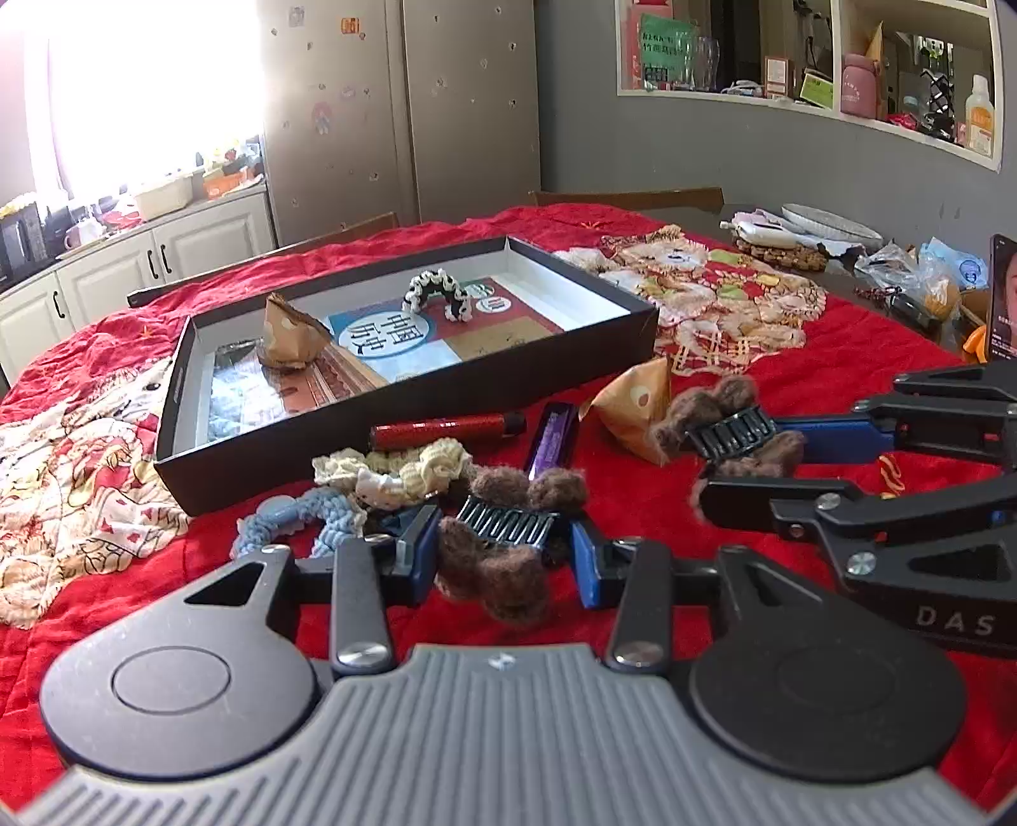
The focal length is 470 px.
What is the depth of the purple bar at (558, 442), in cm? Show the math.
True size ≈ 2.1 cm
Opposite edges: (535, 434), (572, 447)
Size in pixels = √((572 - 535)² + (447 - 434)²) = 39 px
Depth = focal length × true size / size in pixels = 470 × 2.1 / 39 = 25.3 cm
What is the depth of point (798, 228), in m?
0.674
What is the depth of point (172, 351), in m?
0.386
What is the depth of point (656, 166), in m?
1.186
